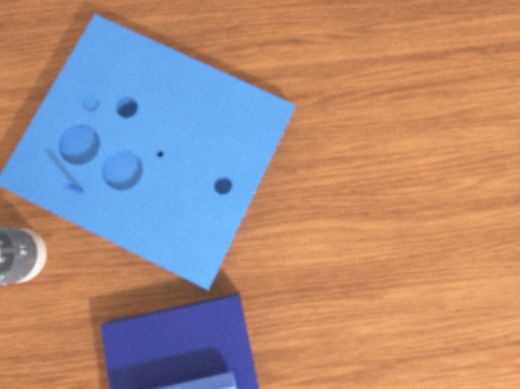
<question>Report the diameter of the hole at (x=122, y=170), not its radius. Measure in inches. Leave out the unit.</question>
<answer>1.3</answer>
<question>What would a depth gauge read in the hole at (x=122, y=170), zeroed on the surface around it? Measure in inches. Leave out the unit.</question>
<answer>0.3</answer>
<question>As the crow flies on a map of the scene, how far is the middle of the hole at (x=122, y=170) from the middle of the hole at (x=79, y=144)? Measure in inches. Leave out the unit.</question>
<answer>1.7</answer>
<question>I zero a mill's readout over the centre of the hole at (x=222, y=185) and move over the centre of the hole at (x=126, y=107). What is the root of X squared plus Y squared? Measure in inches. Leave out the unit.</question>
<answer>4.1</answer>
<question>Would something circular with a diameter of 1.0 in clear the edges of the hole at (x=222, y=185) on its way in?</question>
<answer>nope</answer>
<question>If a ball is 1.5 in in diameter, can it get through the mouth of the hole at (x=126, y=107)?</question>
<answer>nope</answer>
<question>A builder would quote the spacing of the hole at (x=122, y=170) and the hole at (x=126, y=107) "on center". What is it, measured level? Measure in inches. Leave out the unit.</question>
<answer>2.1</answer>
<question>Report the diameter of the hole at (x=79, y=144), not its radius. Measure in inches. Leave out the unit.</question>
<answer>1.3</answer>
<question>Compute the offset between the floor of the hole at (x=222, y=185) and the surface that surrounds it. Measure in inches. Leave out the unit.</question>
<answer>0.5</answer>
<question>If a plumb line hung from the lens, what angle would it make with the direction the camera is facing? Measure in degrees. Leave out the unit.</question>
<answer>7</answer>
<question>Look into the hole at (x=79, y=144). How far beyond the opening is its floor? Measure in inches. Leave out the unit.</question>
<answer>0.4</answer>
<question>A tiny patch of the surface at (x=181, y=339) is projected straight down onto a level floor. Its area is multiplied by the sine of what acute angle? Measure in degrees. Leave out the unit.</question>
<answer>90</answer>
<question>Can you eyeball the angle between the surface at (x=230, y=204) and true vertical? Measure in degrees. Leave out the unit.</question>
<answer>90</answer>
